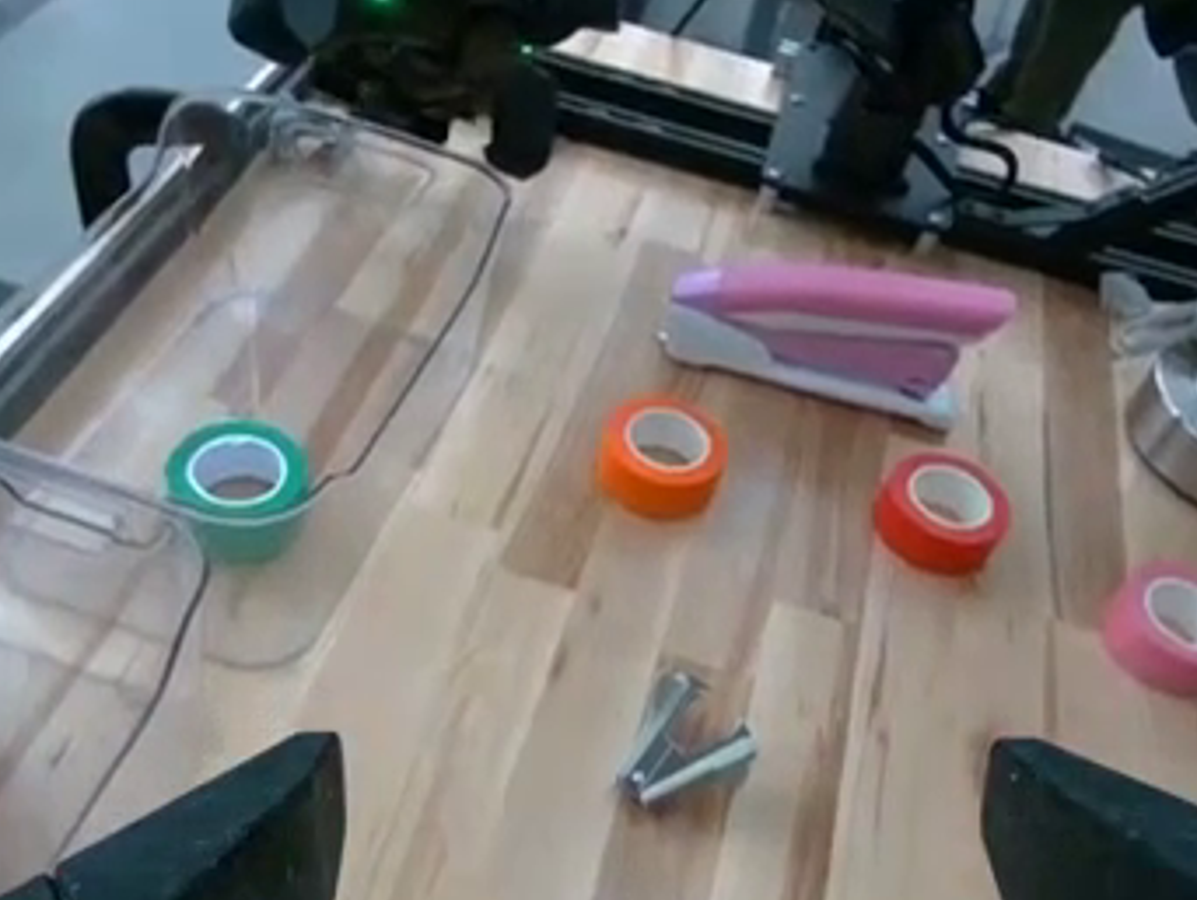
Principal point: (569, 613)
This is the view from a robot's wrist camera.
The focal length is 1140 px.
Question: Tell me the x, y and z of the white inner core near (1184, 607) as seen from the camera, in meters, with x right, y up, z backward.
Answer: 0.299, 0.002, -0.545

Question: Suppose the camera sits at the origin with axes x right, y up, z backward. Where, in meters, is the green tape roll?
Answer: -0.152, 0.063, -0.518

